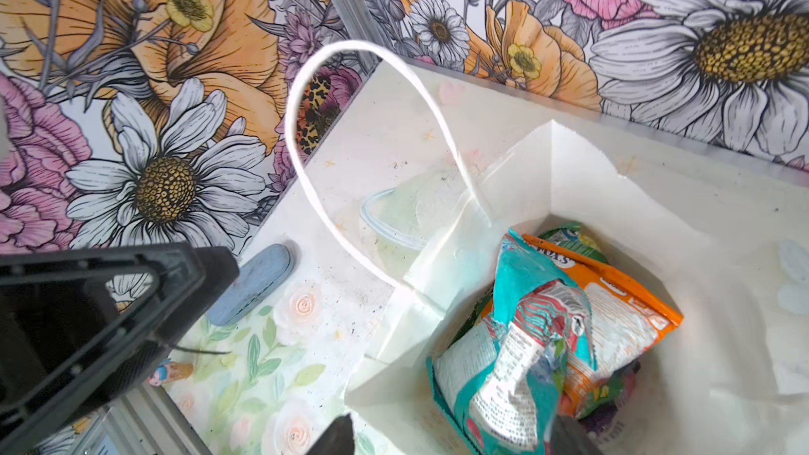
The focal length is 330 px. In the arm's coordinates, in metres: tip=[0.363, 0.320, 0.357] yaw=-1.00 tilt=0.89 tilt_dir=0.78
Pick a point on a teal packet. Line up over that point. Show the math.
Teal packet: at (519, 342)
Spot straight below the gripper: (497, 412)
Gap right in the picture: about 0.014 m
Gap up in the picture: about 0.034 m
Picture right, in the arm's axes = (cos(yaw), sin(yaw)) = (cos(-1.00), sin(-1.00)) = (0.540, -0.841)
Picture up, in the arm's axes = (-sin(yaw), cos(yaw)) = (0.841, 0.540)
Move = gap right * picture right + gap up * picture up = 0.014 * (0.540, -0.841) + 0.034 * (0.841, 0.540) = (0.036, 0.007) m
Target = tip + move = (0.363, 0.320) + (0.036, 0.007) = (0.399, 0.327) m
Length of the move = sqrt(0.036^2 + 0.007^2) = 0.037 m
Lined up before moving (within 0.02 m)? 0.037 >= 0.02, so no
